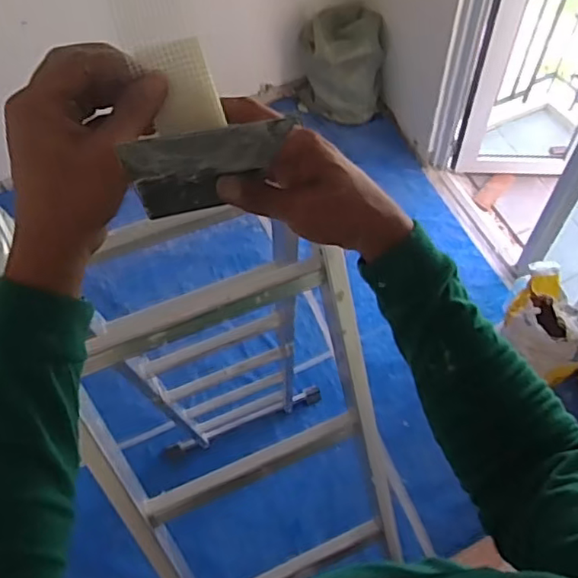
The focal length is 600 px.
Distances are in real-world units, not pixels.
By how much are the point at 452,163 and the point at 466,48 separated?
0.639 m

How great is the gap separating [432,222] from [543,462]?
215.8cm

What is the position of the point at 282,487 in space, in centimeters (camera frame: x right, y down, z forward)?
(-1.8, 66.8, 205.9)

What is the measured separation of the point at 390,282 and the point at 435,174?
8.184 ft

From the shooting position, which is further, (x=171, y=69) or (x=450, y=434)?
(x=450, y=434)

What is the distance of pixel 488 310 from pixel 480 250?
350mm

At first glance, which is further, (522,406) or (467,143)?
(467,143)

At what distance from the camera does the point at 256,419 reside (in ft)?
7.264

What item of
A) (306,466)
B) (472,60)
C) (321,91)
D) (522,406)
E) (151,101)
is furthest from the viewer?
(321,91)

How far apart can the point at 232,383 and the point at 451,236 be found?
3.671 feet

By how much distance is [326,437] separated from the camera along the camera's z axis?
2.793ft

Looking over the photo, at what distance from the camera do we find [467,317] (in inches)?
17.28

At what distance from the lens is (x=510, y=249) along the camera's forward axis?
2557 mm

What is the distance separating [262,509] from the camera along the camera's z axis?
2.058 meters

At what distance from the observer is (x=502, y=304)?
2.314 meters

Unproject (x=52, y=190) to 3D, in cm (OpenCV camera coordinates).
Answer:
(-13.9, -5.9, 36.7)

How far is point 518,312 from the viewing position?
6.575 feet

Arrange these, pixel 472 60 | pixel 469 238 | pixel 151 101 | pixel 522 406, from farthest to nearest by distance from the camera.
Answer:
pixel 469 238
pixel 472 60
pixel 522 406
pixel 151 101

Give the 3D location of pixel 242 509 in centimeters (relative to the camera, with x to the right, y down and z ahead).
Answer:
(-15.0, 73.5, 206.2)

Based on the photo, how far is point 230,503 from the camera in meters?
2.058

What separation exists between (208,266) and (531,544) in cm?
228.5

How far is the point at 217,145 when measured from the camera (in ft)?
1.229
